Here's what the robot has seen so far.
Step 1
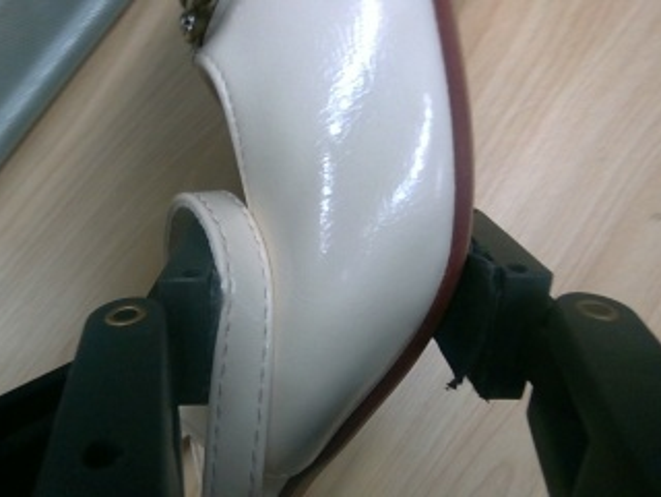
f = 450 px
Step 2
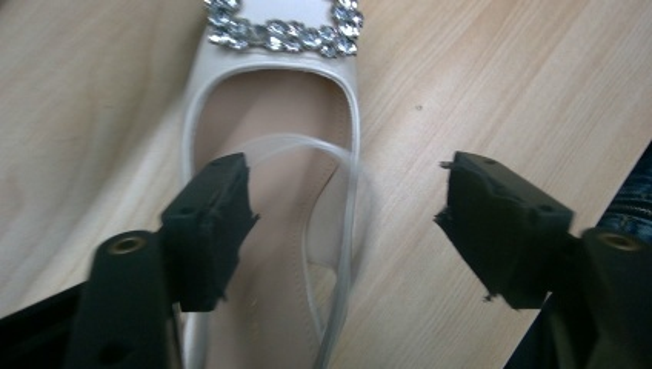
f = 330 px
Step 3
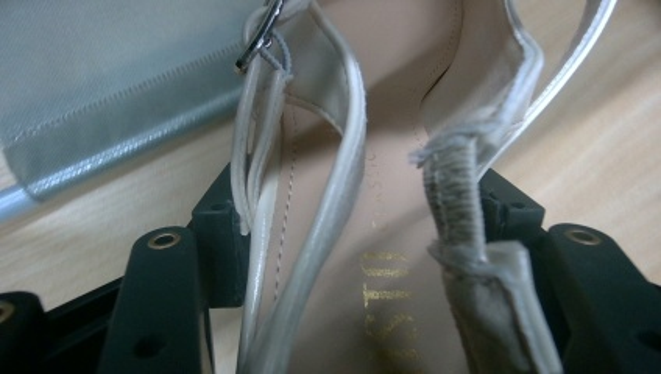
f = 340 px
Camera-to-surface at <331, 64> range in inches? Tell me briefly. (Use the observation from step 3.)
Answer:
Looks like 3.9 inches.
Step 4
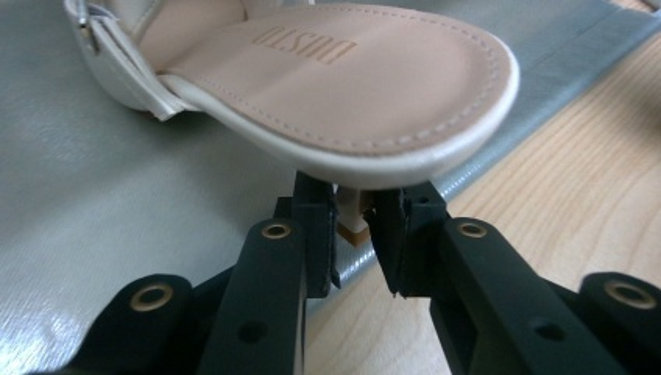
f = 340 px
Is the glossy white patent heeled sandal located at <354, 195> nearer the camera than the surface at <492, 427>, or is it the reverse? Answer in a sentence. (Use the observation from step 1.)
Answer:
The glossy white patent heeled sandal located at <354, 195> sits closer.
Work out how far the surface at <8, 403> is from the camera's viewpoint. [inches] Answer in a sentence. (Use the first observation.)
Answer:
The depth is 2.5 inches.
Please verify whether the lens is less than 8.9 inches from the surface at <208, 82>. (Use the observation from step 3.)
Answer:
yes
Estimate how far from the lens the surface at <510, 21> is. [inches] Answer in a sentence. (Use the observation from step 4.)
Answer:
It's 7.9 inches away.
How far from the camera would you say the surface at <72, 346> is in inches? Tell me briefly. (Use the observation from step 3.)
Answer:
Maybe 2.4 inches.
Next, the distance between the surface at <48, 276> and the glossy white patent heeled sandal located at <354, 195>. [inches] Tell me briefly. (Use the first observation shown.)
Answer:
roughly 4.2 inches
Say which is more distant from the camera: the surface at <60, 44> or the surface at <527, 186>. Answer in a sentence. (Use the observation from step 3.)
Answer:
My answer is the surface at <527, 186>.
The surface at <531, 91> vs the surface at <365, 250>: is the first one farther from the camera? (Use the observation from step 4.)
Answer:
yes
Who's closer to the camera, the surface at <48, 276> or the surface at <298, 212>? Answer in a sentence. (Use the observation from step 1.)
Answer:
That's the surface at <298, 212>.
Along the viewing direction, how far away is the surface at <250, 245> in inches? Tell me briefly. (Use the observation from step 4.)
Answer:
About 2.9 inches from the camera.
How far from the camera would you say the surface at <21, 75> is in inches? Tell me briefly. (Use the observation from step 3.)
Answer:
5.7 inches.
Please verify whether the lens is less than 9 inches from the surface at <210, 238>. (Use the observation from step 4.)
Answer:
yes
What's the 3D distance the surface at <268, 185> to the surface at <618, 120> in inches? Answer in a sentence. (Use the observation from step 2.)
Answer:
It's about 8.1 inches.
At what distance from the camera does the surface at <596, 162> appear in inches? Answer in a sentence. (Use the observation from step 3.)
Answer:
The surface at <596, 162> sits about 7.4 inches away.
